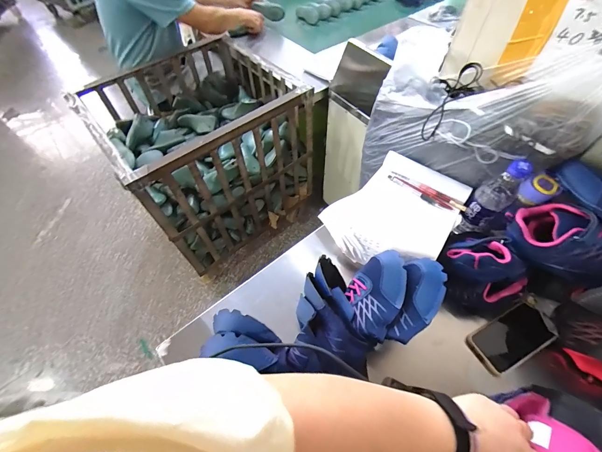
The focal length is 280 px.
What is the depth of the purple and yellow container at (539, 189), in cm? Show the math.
Edge pixels: (518, 189), (560, 189)
Actual size ≈ 7.9 cm
Size in pixels = 560 − 518 = 42 px
Distance from the camera = focal length × actual size / size in pixels = 280 × 7.9 / 42 = 52.7 cm
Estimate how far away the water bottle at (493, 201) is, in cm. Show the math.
Edge pixels: (453, 232), (531, 163)
Actual size ≈ 21.3 cm
Size in pixels = √((531 − 453)² + (232 − 163)²) = 104 px
Distance from the camera = focal length × actual size / size in pixels = 280 × 21.3 / 104 = 57.3 cm
